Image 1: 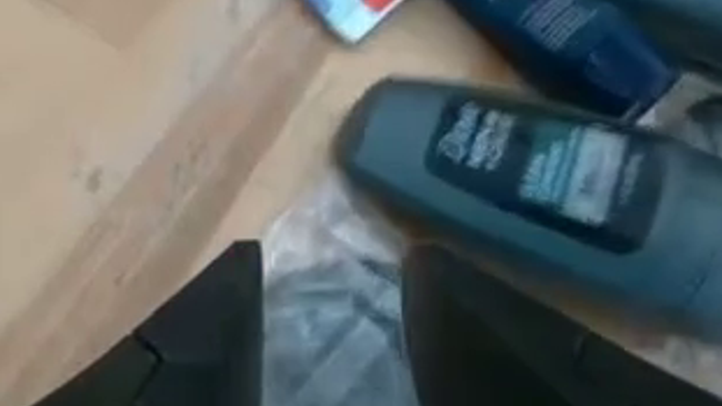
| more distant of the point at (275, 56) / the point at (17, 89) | point at (275, 56) |
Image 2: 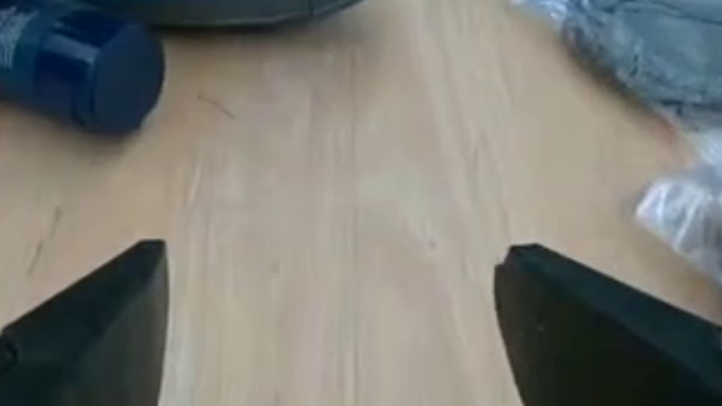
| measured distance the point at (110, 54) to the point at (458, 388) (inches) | 4.1 |
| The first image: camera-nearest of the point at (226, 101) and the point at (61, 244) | point at (61, 244) |
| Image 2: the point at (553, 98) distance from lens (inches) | 9.0 |
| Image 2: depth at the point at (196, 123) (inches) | 7.6 |
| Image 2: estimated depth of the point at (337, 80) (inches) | 8.5 |
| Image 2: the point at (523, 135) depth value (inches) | 8.4 |
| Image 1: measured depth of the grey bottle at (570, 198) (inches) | 6.8 |
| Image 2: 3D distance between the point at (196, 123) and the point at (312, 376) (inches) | 3.0 |
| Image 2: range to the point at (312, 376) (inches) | 6.0 |
